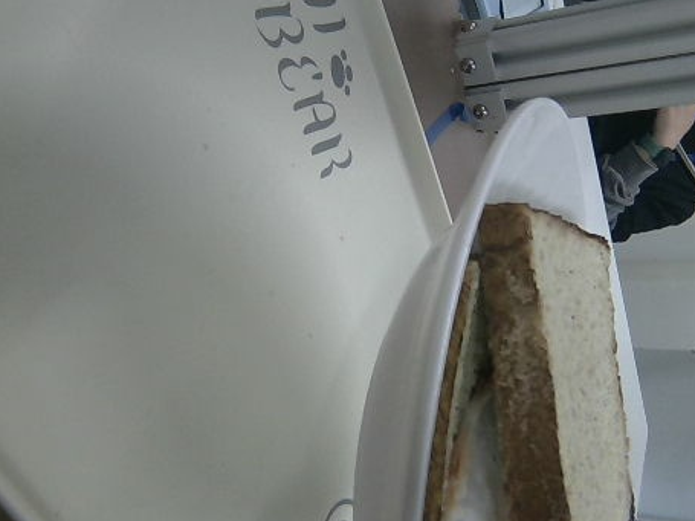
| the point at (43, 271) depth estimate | 19.6 centimetres |
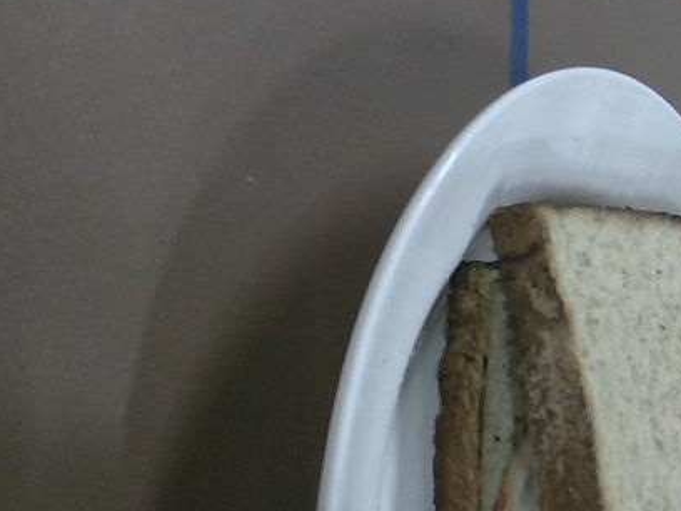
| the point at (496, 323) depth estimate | 18.5 centimetres |
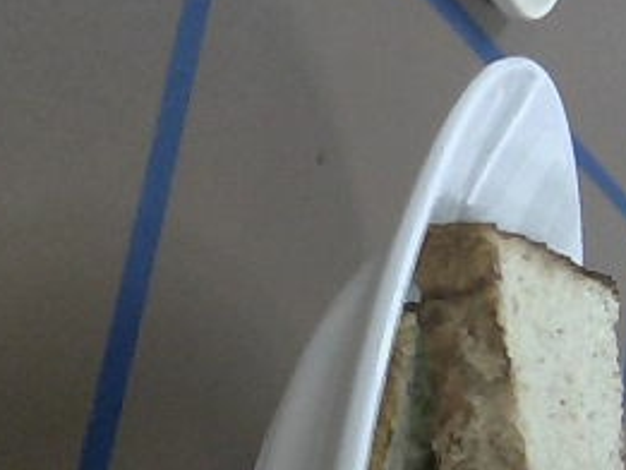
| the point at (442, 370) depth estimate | 19.8 centimetres |
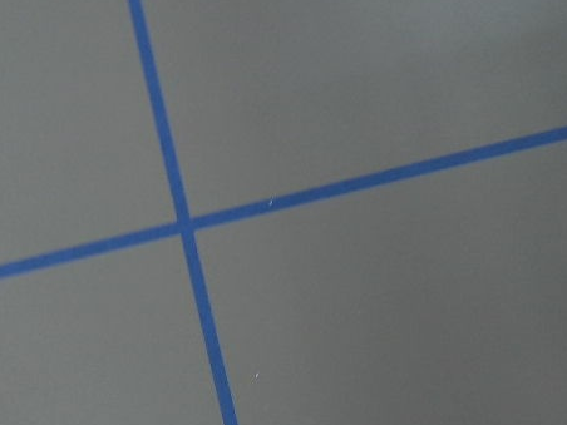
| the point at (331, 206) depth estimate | 43.9 centimetres |
